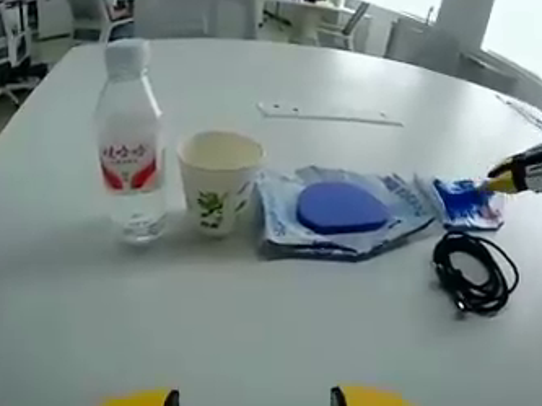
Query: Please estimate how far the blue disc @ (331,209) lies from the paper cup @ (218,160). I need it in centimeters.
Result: about 12.9 cm
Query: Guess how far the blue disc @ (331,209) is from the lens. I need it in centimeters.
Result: about 35.8 cm
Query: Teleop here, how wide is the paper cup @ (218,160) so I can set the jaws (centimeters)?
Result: about 6.0 cm
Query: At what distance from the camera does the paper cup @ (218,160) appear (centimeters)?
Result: about 31.6 cm
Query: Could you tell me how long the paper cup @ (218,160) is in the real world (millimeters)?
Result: about 97 mm
